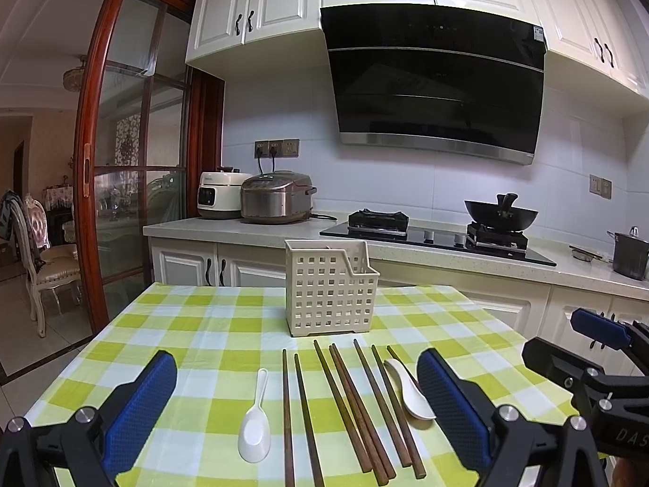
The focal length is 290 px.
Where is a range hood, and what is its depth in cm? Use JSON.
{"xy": [435, 79], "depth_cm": 86.4}
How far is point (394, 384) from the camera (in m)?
0.350
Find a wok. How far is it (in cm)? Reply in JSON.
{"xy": [500, 214], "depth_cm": 78.1}
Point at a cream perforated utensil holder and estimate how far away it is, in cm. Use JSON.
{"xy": [330, 288], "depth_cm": 45.8}
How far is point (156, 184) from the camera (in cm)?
136.3
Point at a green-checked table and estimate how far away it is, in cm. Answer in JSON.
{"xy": [185, 339], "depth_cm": 44.9}
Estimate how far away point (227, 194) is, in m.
1.267
